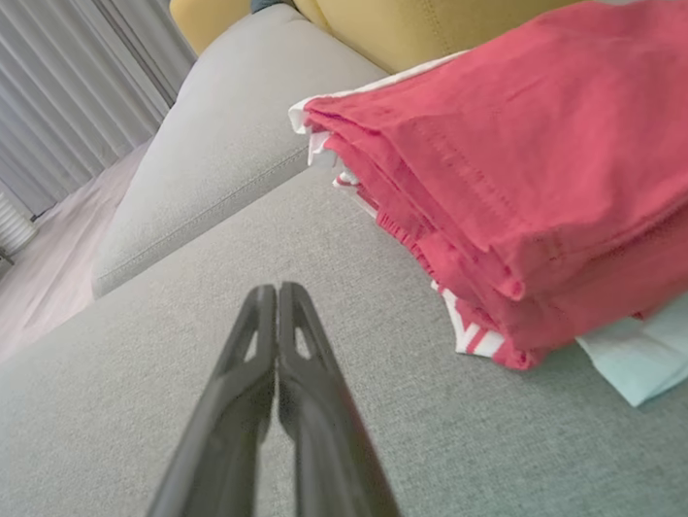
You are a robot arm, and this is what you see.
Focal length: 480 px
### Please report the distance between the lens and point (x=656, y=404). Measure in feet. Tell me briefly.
It's 0.5 feet away.

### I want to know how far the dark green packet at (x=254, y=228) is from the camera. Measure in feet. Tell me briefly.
I can't answer that: there isn't a dark green packet in the photo.

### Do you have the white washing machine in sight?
nope

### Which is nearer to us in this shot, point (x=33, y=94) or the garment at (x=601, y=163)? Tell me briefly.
The garment at (x=601, y=163), by the look of it.

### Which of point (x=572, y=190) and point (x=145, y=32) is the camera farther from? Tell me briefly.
It would be point (x=145, y=32).

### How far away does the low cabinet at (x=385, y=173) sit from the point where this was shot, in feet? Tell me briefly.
This image doesn't seem to have a low cabinet in it.

